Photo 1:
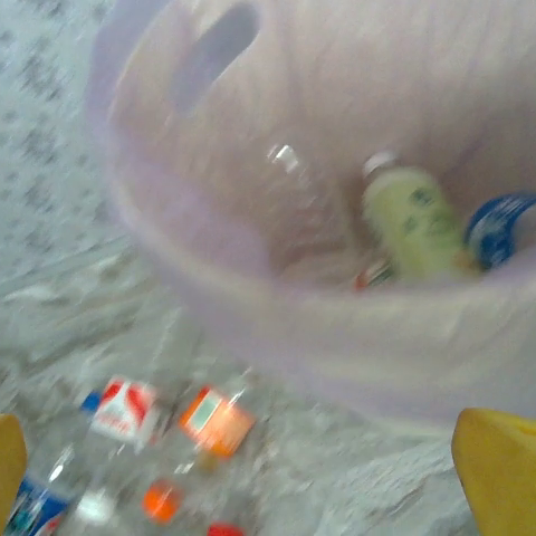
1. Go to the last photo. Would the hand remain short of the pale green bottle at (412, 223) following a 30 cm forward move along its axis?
No.
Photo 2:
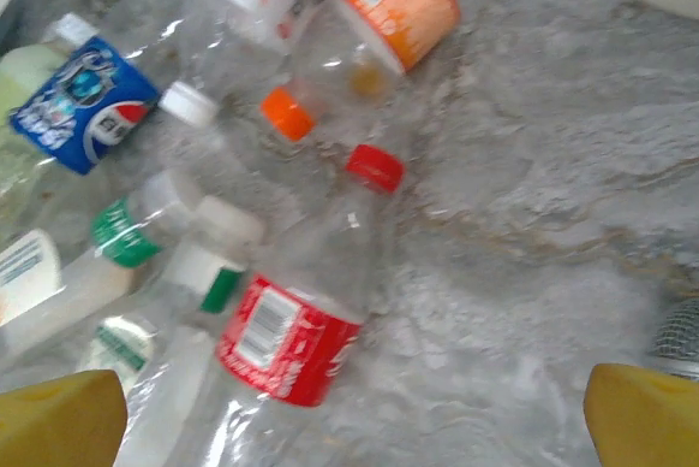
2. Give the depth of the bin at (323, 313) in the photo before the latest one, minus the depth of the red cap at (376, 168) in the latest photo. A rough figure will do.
-12 cm.
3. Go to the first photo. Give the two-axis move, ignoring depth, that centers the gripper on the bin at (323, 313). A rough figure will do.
Right by 2 cm, then up by 1 cm.
